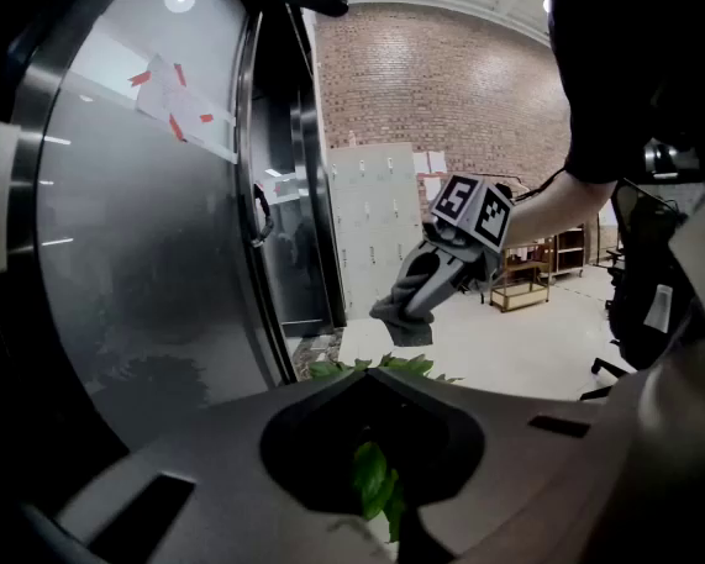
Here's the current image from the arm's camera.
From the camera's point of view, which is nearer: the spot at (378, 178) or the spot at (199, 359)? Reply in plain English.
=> Comparing how far the spot at (378, 178) and the spot at (199, 359) are from the camera, the nearer is the spot at (199, 359).
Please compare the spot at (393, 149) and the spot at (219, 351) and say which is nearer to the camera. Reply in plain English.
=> In the depth comparison of the spot at (393, 149) and the spot at (219, 351), the closer one is the spot at (219, 351).
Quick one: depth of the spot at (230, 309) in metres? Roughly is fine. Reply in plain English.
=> The scene depth at the spot at (230, 309) is 0.6 metres.
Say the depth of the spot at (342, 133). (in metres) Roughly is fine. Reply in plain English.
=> The camera is separated from the spot at (342, 133) by 1.6 metres.
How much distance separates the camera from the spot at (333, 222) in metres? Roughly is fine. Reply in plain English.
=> The depth of the spot at (333, 222) is 1.7 metres.
